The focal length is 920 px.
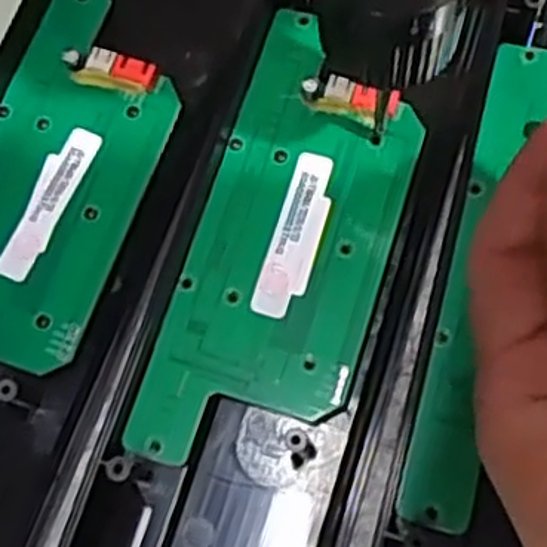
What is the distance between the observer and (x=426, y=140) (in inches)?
10.45

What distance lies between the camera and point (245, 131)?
27.0cm

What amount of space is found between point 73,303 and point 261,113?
78 millimetres

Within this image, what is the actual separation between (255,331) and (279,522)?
0.051 meters

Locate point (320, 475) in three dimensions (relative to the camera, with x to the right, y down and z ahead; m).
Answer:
(0.013, 0.054, 0.249)

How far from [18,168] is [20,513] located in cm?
10.0

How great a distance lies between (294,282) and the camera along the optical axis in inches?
10.15

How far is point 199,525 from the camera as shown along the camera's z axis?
250mm

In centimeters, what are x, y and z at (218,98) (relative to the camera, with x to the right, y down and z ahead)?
(-1.7, -5.3, 27.4)

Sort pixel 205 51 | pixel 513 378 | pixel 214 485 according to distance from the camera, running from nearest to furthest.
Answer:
pixel 513 378
pixel 214 485
pixel 205 51

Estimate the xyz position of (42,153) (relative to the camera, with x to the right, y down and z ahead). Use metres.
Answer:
(-0.070, -0.036, 0.276)

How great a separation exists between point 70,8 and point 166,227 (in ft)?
0.265

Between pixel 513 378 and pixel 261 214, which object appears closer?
pixel 513 378

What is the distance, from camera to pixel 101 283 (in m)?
0.265

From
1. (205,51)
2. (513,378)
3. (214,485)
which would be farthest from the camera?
(205,51)

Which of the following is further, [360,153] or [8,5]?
[8,5]

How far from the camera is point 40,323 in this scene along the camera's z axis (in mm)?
262

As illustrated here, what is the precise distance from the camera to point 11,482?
26.2 centimetres

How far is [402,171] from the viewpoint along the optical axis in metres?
0.264

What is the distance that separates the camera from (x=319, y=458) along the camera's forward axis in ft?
0.822

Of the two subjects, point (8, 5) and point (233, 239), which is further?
point (8, 5)

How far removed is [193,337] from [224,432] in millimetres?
28
